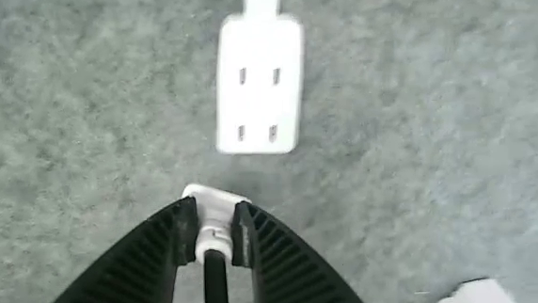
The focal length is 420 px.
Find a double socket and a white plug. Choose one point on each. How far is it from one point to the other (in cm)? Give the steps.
Double socket: at (258, 88), depth ≈ 15.1 cm
White plug: at (211, 204), depth ≈ 14.1 cm
Difference in the image plane ≈ 4.3 cm
Depth difference = 15.1 − 14.1 = 1.0 cm
Distance = √(difference in the image plane² + depth difference²) = √(4.3² + 1.0²) = 4.4 cm
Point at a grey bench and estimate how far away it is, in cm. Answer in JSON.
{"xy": [50, 60], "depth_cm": 15.8}
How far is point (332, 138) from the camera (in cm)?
18.3
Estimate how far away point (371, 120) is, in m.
0.181
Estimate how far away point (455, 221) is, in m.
0.212
